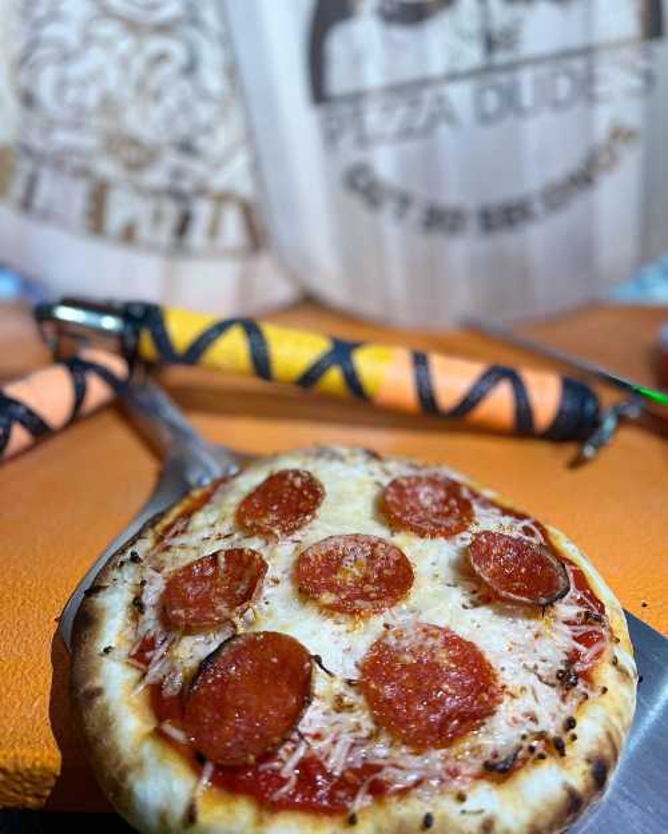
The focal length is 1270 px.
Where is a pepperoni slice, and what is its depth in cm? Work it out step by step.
Pixel: (428, 684)
Edge pixels: (362, 664), (496, 706)
Apparent size = √((496 − 362)² + (706 − 664)²) = 140 px
Physical size ≈ 4.6 cm
Depth = focal length × physical size / apparent size = 1270 × 4.6 / 140 = 41.7 cm
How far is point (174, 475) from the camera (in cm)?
56.2
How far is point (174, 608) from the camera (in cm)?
44.2
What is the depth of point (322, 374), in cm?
58.0
